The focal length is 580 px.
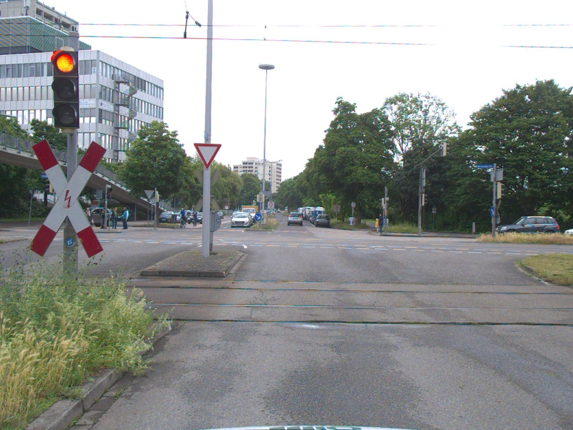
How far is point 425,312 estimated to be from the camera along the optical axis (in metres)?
9.19

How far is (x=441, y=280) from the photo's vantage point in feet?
45.2

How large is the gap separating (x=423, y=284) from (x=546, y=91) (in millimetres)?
48622

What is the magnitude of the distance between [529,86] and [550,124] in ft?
16.1

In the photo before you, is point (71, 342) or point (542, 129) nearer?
point (71, 342)

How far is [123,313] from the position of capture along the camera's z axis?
6.27m

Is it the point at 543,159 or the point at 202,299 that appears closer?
the point at 202,299

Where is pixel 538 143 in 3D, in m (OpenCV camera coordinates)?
(22.74, -6.18, 52.24)

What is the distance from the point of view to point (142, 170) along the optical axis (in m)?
50.6

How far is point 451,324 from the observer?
8332 mm

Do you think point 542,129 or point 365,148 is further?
point 365,148

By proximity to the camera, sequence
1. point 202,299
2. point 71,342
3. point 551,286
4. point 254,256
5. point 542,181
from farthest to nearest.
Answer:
1. point 542,181
2. point 254,256
3. point 551,286
4. point 202,299
5. point 71,342

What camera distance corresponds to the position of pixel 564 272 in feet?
48.0

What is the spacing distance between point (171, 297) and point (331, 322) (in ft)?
11.1

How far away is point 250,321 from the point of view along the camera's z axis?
27.1 feet

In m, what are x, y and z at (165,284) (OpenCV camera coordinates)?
(-2.53, 1.38, 12.09)

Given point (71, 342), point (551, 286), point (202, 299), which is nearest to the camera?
point (71, 342)

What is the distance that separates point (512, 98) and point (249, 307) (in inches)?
2161

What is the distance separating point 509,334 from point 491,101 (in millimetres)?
54020

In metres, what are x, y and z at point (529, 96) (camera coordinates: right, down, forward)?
(22.82, -10.55, 54.28)

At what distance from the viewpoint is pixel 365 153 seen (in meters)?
65.4

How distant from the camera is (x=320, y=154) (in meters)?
68.1

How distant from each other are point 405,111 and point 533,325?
60271 millimetres
